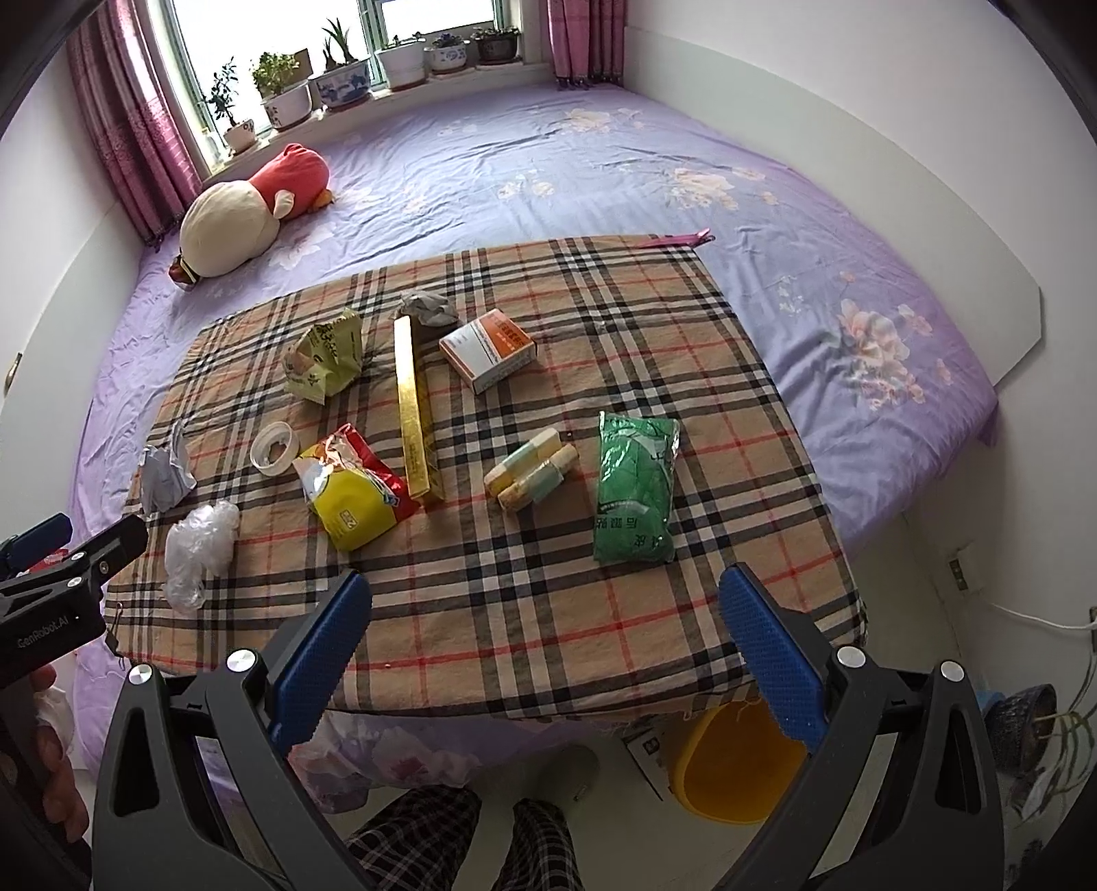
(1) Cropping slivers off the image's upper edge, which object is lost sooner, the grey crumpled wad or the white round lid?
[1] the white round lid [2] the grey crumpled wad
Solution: [2]
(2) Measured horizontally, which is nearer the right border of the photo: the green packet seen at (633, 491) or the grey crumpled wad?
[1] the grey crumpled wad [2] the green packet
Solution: [2]
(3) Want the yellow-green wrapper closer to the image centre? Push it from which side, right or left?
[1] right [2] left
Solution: [2]
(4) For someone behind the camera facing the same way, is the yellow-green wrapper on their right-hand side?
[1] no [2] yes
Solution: [1]
